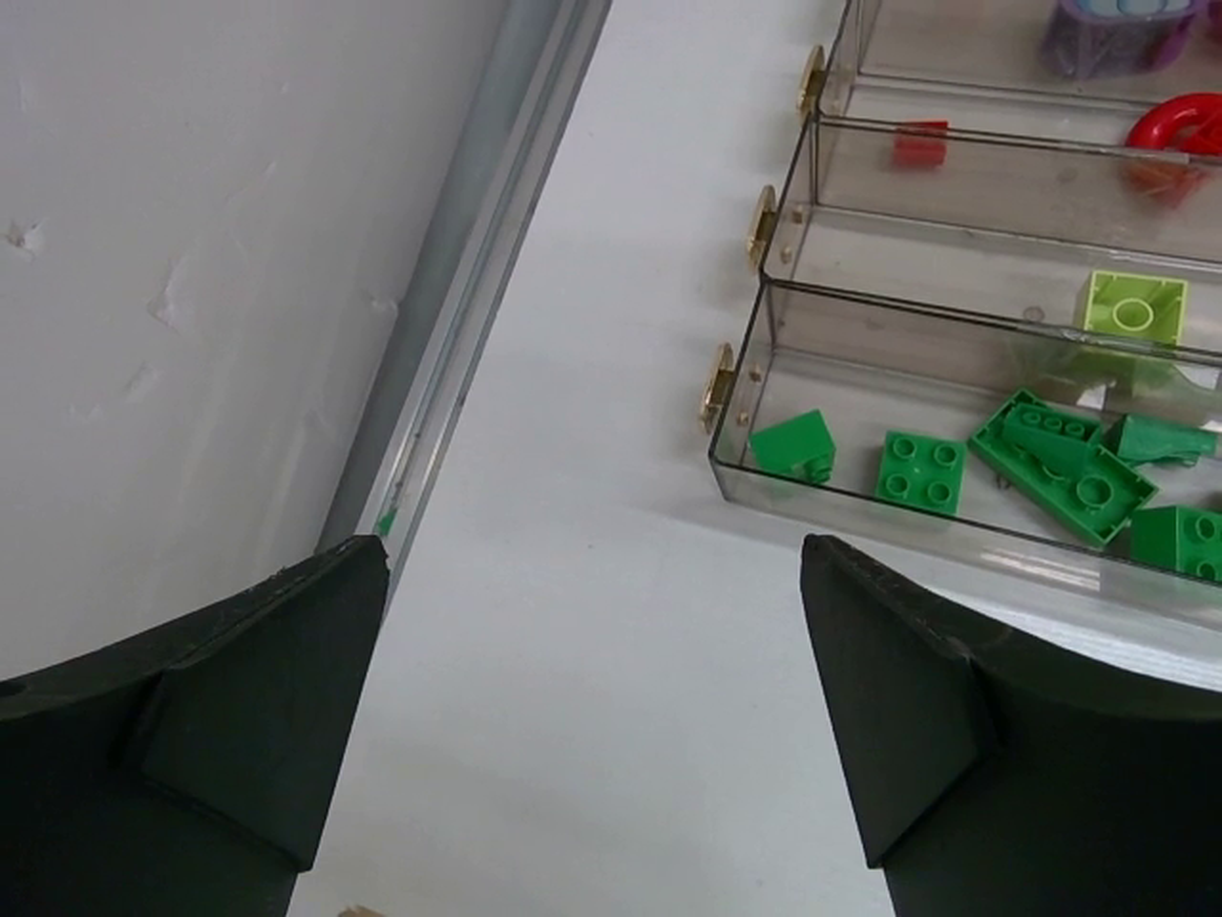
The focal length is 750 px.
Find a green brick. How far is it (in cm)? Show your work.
Location: (923, 467)
Opposite edges: (880, 464), (961, 480)
Span in the image = sqrt((961 - 880)^2 + (480 - 464)^2) = 83 px
Physical span ≈ 3.1 cm
Depth = focal length * physical span / span in the image = 750 * 3.1 / 83 = 28.0 cm
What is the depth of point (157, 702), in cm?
7.8
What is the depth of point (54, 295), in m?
0.264
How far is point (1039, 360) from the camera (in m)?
0.286
